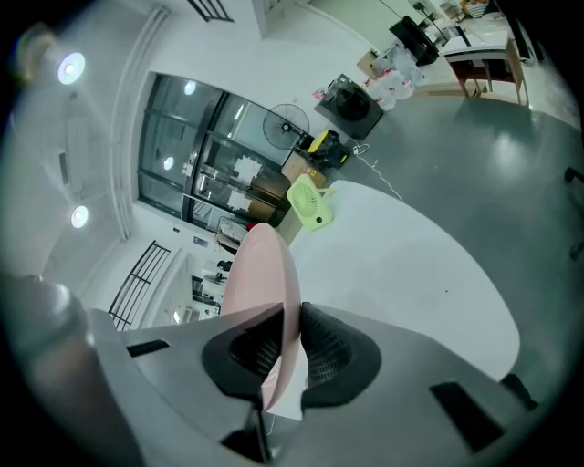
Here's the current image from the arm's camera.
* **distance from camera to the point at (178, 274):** 438 centimeters
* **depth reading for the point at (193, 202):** 381 centimeters
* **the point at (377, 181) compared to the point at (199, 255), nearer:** the point at (377, 181)
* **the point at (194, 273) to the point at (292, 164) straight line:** 619 centimeters
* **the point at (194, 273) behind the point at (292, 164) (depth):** 256 centimeters
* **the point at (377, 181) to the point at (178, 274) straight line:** 663 centimeters
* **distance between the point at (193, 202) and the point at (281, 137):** 333 centimeters
